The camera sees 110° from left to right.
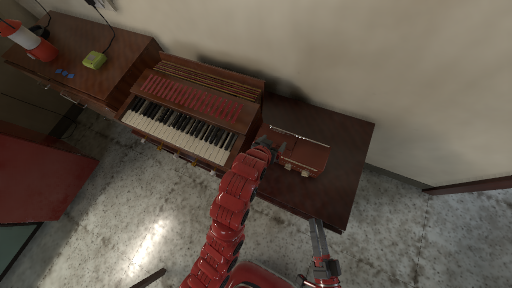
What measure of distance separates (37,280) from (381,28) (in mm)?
2590

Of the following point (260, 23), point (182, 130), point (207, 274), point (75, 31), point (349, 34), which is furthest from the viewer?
point (75, 31)

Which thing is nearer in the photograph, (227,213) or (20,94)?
(227,213)

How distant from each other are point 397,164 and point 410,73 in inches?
29.55

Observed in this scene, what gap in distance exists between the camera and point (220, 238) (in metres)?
0.431

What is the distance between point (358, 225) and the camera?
4.053 ft

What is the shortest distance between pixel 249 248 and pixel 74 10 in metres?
1.874

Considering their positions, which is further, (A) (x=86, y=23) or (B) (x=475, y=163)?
(A) (x=86, y=23)

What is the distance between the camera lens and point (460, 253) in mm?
1115

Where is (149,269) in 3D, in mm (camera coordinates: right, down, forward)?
(-773, 911, 1308)

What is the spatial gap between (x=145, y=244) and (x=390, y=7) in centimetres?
185.4

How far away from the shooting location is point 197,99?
758mm

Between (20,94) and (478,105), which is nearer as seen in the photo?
(478,105)

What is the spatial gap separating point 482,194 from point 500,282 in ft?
1.648

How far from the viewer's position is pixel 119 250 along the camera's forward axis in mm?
1380

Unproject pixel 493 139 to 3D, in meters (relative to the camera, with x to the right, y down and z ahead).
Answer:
(0.859, -0.016, 0.651)

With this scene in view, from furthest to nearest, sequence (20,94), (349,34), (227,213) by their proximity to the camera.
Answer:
1. (20,94)
2. (349,34)
3. (227,213)

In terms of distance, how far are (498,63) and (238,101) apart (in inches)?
28.72

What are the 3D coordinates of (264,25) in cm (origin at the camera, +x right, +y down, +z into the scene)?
(3.0, -41.4, 62.9)

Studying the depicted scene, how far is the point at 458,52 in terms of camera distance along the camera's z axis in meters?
0.461

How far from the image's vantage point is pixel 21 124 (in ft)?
5.080

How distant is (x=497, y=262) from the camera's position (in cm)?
107.9

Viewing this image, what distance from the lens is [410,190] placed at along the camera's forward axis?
1268 millimetres
